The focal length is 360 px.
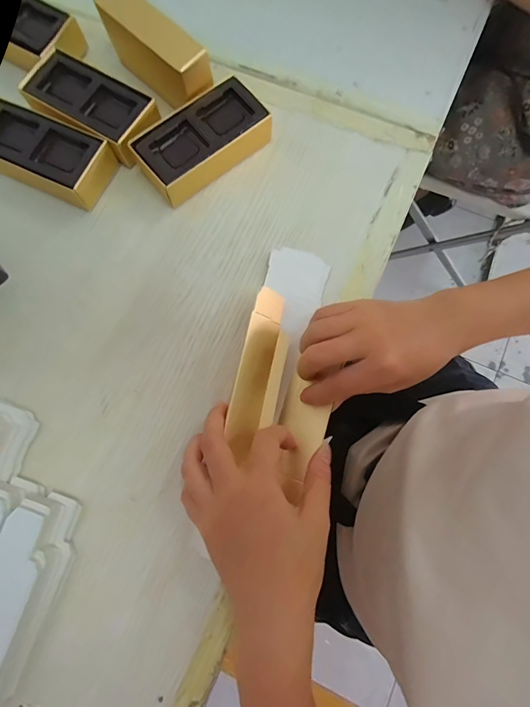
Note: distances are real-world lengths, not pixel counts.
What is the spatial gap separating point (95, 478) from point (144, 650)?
12.6 centimetres

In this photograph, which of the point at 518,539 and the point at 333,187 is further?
the point at 333,187

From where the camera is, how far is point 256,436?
244 mm

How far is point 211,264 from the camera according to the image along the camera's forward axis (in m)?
0.311

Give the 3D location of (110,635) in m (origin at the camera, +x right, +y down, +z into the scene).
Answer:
(-0.112, 0.204, 0.261)

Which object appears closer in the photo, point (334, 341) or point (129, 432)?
point (334, 341)

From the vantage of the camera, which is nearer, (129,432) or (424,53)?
(129,432)

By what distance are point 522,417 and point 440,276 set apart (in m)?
0.916

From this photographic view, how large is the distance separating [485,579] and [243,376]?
18.4 cm

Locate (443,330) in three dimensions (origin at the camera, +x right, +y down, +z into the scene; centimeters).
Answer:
(13.0, -1.7, 26.2)

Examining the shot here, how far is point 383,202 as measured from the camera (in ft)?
1.068

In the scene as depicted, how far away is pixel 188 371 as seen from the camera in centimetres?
29.7

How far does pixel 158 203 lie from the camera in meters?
0.326

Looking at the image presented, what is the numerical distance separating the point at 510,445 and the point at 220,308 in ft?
0.763

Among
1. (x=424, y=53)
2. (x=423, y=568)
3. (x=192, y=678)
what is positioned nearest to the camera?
(x=423, y=568)

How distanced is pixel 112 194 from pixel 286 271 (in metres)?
0.180

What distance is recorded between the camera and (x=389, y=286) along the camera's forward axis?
3.563 ft

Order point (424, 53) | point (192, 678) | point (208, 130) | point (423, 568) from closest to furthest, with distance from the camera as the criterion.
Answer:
1. point (423, 568)
2. point (192, 678)
3. point (208, 130)
4. point (424, 53)

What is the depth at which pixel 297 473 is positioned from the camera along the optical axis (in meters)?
0.265

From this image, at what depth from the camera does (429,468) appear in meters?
0.299

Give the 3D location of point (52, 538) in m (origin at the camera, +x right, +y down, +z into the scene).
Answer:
(-0.155, 0.135, 0.263)

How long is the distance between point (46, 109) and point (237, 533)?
38.5cm

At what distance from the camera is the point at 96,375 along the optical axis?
297 mm
